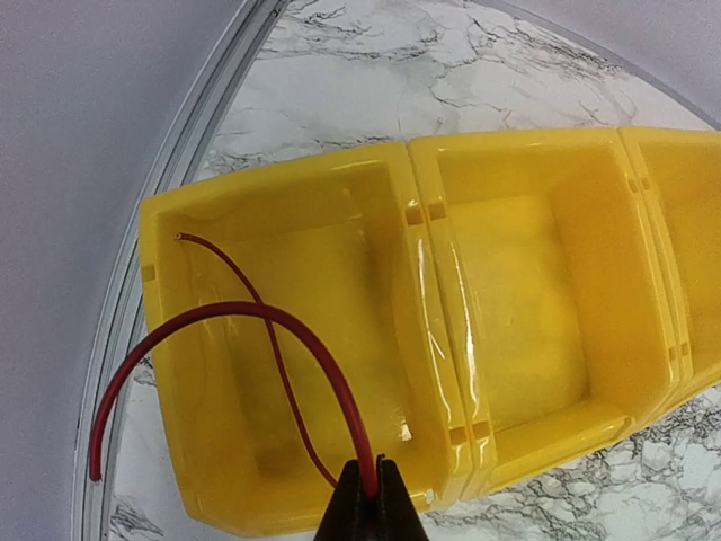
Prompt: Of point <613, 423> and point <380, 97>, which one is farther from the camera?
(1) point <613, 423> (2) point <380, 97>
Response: 2

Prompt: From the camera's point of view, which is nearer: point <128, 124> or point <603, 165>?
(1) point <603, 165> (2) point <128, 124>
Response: 1

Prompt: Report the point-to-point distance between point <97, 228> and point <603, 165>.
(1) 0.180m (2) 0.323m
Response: 2

